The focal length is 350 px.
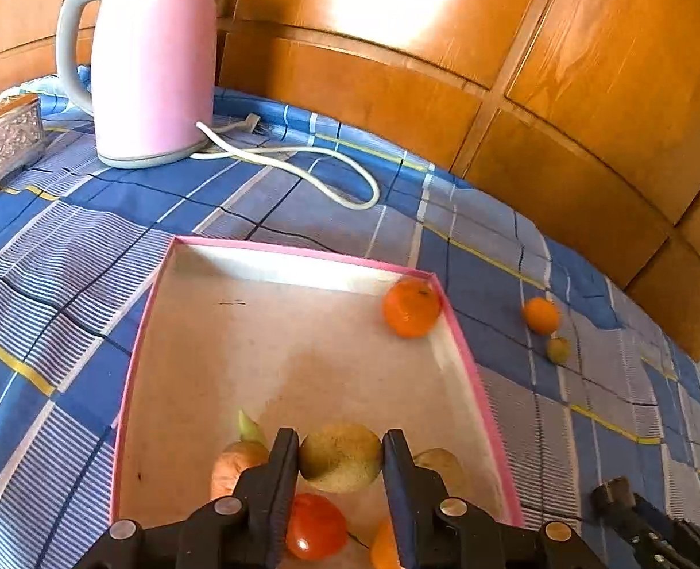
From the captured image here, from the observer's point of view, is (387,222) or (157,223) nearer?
(157,223)

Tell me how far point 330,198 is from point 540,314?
9.26 inches

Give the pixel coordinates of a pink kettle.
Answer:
(151,60)

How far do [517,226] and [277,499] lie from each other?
0.457 meters

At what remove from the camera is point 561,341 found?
286 mm

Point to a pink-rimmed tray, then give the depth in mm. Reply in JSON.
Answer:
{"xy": [462, 349], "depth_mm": 214}

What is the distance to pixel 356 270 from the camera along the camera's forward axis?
0.805 feet

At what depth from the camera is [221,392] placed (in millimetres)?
171

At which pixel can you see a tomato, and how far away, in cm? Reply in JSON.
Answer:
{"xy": [317, 526], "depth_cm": 11.6}

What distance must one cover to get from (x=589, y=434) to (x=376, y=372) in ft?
0.700

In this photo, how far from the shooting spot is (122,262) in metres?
0.218

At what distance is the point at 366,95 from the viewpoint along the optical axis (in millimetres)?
434

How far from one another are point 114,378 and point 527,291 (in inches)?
15.20

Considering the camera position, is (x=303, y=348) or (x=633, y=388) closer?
(x=303, y=348)

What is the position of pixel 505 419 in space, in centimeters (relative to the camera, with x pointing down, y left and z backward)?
(9.2, -11.3, -22.2)

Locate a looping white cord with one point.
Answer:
(319,176)

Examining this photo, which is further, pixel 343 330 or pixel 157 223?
pixel 157 223

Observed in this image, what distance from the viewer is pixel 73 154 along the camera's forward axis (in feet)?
1.052

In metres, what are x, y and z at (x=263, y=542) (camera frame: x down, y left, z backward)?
(0.054, 0.018, -0.058)

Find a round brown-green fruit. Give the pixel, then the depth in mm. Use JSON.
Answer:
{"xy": [339, 462], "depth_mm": 99}

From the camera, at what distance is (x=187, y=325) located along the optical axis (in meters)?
0.192

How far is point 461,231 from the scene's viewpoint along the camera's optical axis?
389mm
